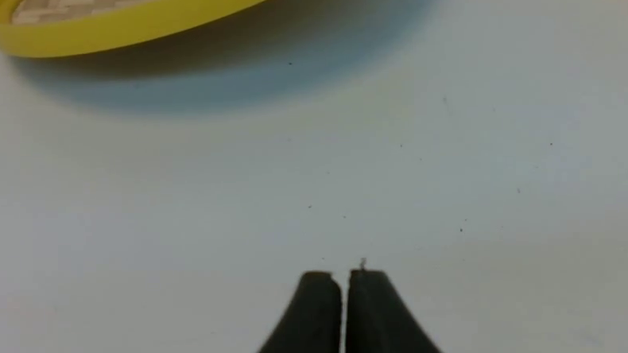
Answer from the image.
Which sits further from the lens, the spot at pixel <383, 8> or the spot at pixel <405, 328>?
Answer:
Depth comparison of the spot at pixel <405, 328> and the spot at pixel <383, 8>: the farther is the spot at pixel <383, 8>.
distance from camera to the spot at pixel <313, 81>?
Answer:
The camera sees the spot at pixel <313, 81> at a depth of 380 mm.
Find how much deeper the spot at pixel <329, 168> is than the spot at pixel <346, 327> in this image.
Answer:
The spot at pixel <329, 168> is more remote from the camera than the spot at pixel <346, 327> by 226 mm.
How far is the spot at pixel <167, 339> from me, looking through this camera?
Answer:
The spot at pixel <167, 339> appears at a camera distance of 271 mm.
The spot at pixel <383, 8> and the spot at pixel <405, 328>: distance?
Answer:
The segment joining the spot at pixel <383, 8> and the spot at pixel <405, 328> has a length of 355 mm.
